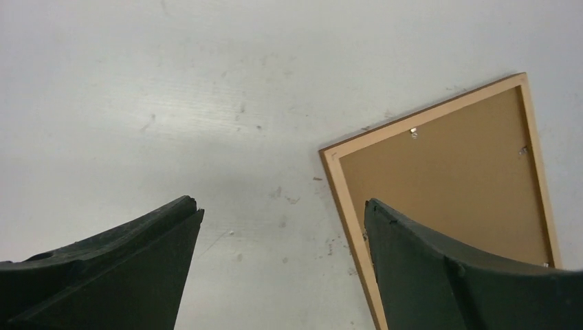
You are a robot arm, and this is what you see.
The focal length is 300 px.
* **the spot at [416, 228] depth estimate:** 10 cm
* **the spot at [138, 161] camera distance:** 32 cm
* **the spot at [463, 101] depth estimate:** 41 cm
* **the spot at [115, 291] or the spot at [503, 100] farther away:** the spot at [503, 100]
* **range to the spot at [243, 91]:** 34 cm
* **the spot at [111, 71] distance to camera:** 31 cm
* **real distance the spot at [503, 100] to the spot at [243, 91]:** 38 cm
